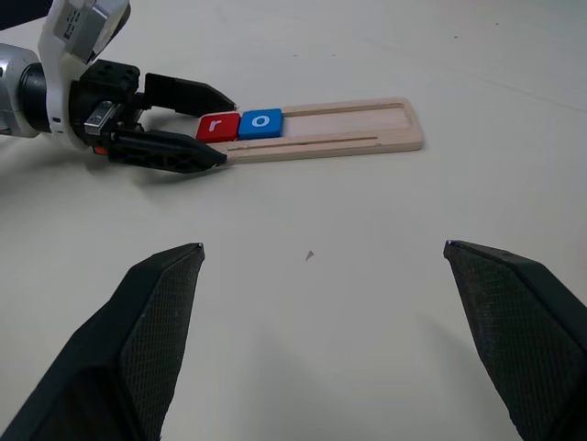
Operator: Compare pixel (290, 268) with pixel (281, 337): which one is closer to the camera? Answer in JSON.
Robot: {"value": "pixel (281, 337)"}
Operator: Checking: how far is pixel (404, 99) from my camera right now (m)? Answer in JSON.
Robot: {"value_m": 0.277}
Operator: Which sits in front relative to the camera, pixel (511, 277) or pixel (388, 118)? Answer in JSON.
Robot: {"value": "pixel (511, 277)"}
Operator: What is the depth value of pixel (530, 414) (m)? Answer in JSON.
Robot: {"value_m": 0.067}
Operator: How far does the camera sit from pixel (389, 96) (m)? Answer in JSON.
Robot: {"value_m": 0.294}
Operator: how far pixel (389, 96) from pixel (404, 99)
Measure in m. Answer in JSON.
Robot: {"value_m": 0.020}
